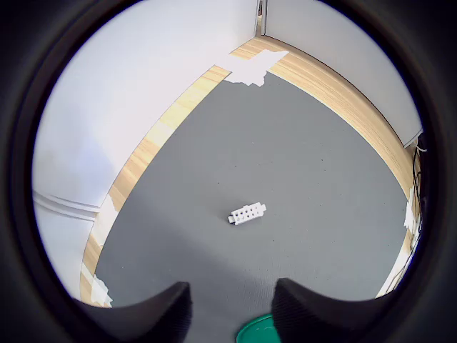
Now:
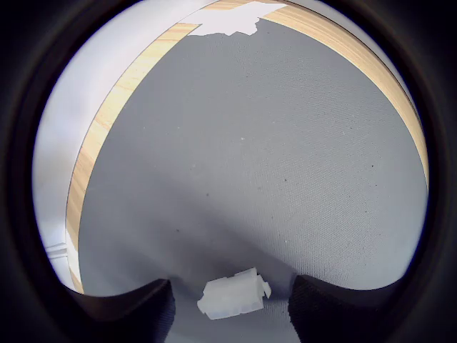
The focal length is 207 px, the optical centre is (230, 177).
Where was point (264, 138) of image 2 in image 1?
[262, 144]
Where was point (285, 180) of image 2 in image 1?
[271, 163]
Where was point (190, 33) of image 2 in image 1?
[225, 78]
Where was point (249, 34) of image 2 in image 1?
[259, 86]
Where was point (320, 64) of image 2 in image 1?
[297, 107]
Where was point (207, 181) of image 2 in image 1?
[235, 160]
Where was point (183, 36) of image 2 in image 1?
[220, 79]
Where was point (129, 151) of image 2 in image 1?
[191, 143]
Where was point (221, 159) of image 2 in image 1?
[242, 151]
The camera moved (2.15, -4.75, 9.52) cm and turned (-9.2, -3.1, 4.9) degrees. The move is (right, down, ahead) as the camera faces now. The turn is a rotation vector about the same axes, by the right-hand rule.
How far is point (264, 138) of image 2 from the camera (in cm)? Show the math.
Match in image 1: (262, 144)
Lens distortion: small
With the camera's turn undone = (262, 144) rotated by (9.2, 3.1, -4.9) degrees = (271, 105)
Shift in y = 105 − 138 = -33 px
Pixels from centre = 105 − 177 = -72 px
Depth = (focal length × move down − pixels from centre × move ahead) ÷ shift = (207 × (-4.75) − (-72) × 9.52) ÷ (-33) = (-983.25 − (-685.44)) ÷ (-33) = -297.81 ÷ (-33) = 9.0 cm
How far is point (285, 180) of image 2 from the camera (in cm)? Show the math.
Match in image 1: (271, 163)
Lens distortion: small
With the camera's turn undone = (271, 163) rotated by (9.2, 3.1, -4.9) degrees = (281, 124)
Shift in y = 124 − 180 = -56 px
Pixels from centre = 124 − 177 = -53 px
Depth = (focal length × move down − pixels from centre × move ahead) ÷ shift = (207 × (-4.75) − (-53) × 9.52) ÷ (-56) = (-983.25 − (-504.56)) ÷ (-56) = -478.69 ÷ (-56) = 8.5 cm
